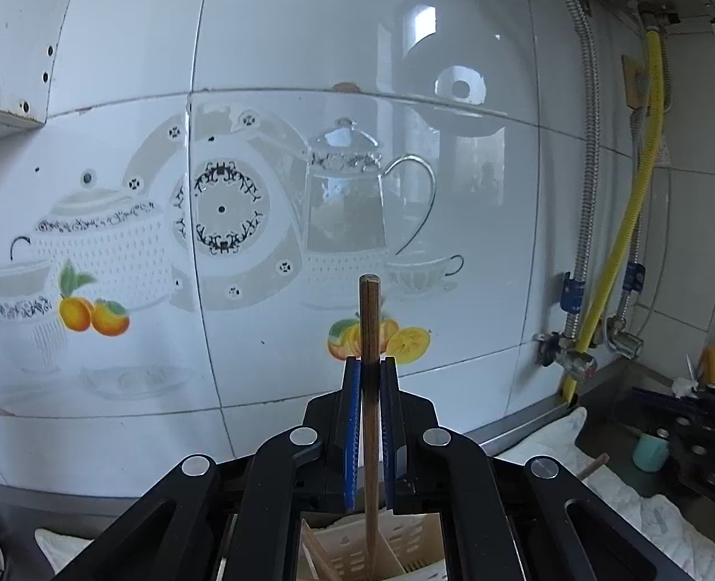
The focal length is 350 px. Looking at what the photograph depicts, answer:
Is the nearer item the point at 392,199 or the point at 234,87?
the point at 234,87

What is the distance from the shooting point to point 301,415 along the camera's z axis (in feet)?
0.998

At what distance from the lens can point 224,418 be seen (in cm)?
27.9

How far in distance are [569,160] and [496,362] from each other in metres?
0.255

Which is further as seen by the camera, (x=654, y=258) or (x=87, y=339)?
(x=654, y=258)

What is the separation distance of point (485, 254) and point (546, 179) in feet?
0.388

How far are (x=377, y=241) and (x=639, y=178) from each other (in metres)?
0.318

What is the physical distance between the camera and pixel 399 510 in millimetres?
69

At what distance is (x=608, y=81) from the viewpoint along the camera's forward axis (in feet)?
1.080

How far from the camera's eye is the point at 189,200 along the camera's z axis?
0.222 m

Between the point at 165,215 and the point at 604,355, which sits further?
the point at 604,355

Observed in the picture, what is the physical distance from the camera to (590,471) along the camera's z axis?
0.616 ft

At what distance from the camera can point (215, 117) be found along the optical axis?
211 mm

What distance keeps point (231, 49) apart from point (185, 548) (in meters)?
0.275

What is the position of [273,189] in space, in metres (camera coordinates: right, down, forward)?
(-0.061, -0.073, 0.241)

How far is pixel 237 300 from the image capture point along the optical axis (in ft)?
0.837

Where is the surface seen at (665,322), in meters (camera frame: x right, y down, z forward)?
(0.531, 0.062, 0.428)

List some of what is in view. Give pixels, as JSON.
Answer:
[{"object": "brown wooden chopstick", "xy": [369, 310]}]
